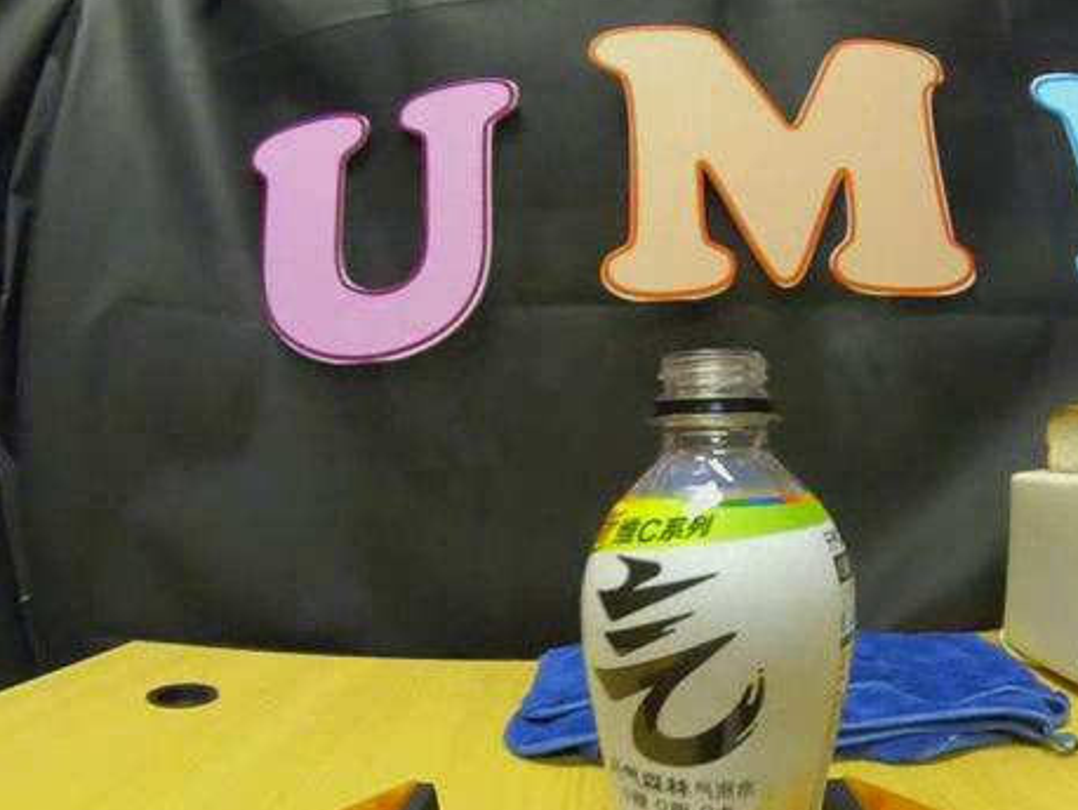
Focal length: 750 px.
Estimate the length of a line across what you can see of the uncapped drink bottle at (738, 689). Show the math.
Real size ≈ 5.7 cm
Edge pixels: (591, 689), (841, 689)
Size in the image = 841 − 591 = 250 px
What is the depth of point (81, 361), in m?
0.63
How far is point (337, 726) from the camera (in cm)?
44.9
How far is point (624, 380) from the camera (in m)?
0.70
